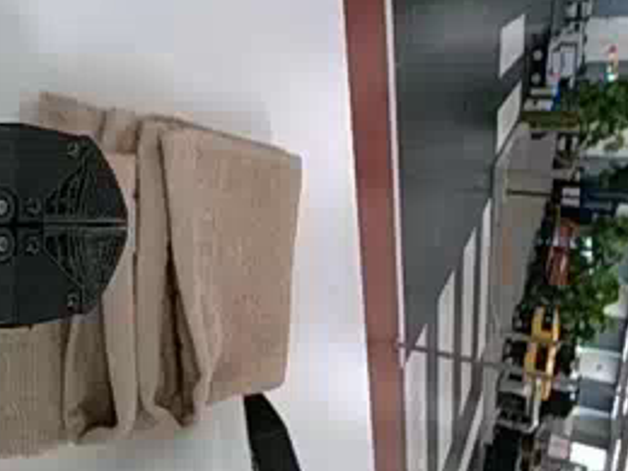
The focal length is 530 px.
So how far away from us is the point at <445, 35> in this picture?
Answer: 3.93 meters
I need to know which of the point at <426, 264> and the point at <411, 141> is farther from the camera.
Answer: the point at <426, 264>
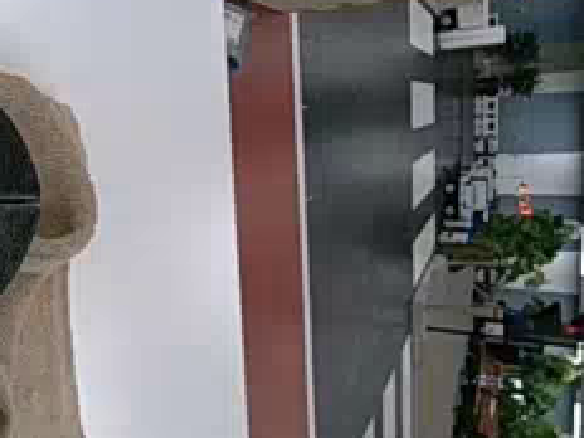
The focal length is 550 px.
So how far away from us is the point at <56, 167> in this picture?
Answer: 0.25 meters
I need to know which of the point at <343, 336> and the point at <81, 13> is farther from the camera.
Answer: the point at <343, 336>
